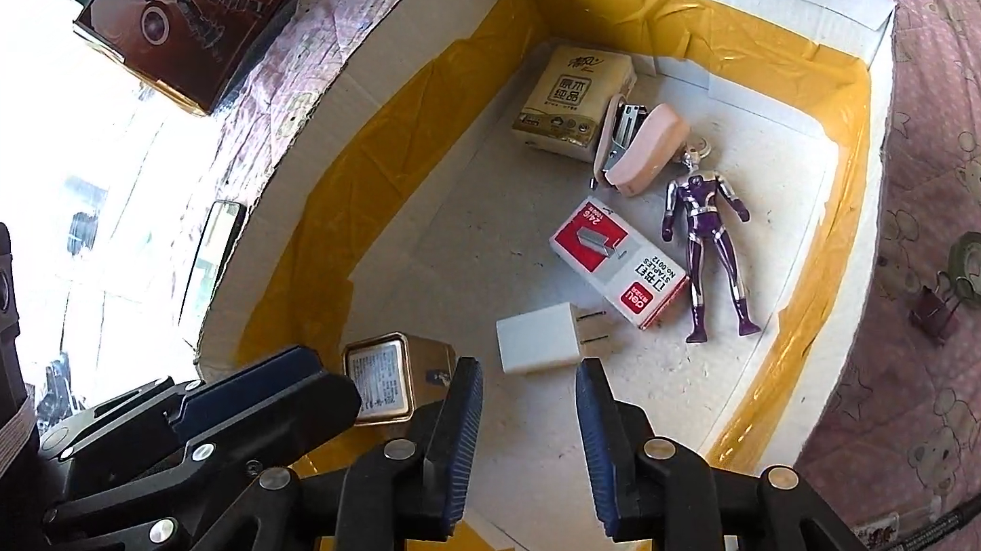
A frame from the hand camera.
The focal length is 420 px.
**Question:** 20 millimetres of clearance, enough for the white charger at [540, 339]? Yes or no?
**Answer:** no

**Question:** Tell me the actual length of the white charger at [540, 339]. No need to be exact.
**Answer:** 59 millimetres

